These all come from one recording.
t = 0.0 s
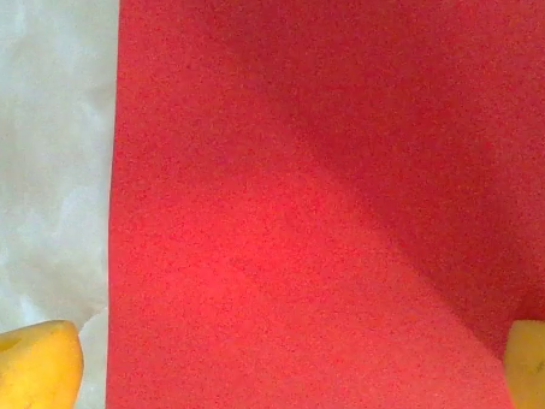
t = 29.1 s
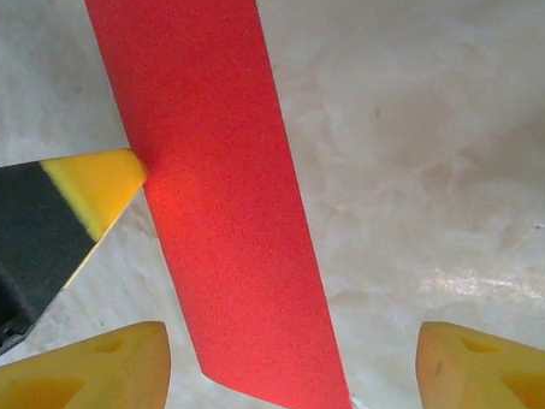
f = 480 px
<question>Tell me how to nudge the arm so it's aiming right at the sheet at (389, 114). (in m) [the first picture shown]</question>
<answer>right by 0.020, then up by 0.039</answer>
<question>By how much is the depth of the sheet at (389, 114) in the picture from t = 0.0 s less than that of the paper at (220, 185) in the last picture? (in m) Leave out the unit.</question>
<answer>0.090</answer>
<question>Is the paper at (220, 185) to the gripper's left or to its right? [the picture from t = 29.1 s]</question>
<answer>left</answer>
